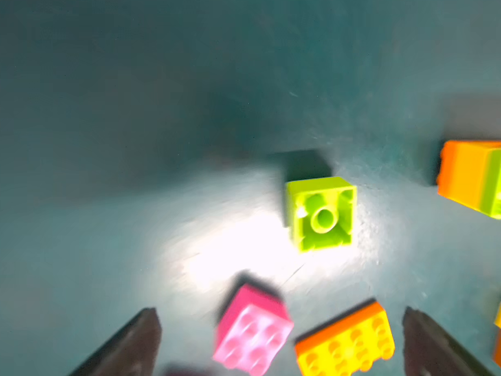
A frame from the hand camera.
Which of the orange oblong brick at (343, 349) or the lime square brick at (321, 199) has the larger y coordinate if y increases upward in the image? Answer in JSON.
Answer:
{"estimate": "the lime square brick"}
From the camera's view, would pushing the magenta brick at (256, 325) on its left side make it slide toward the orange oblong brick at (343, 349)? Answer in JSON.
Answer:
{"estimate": "yes"}
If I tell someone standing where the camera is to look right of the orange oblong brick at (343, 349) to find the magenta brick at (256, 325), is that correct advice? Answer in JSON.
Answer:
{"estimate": "no"}
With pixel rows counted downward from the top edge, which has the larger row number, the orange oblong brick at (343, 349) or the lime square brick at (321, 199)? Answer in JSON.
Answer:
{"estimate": "the orange oblong brick"}
